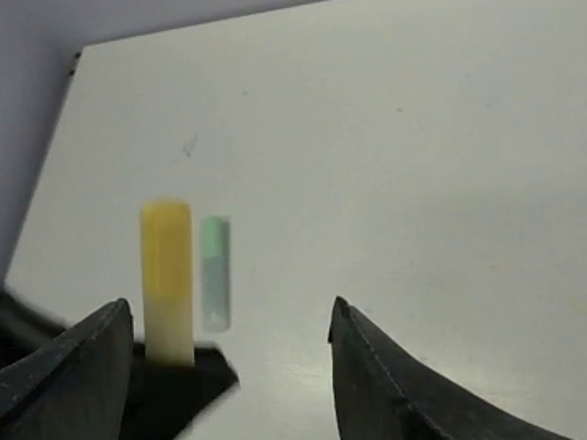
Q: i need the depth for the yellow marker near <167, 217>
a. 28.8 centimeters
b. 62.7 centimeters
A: a.
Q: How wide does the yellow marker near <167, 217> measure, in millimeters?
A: 22 millimeters
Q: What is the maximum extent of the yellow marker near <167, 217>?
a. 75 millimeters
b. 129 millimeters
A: a.
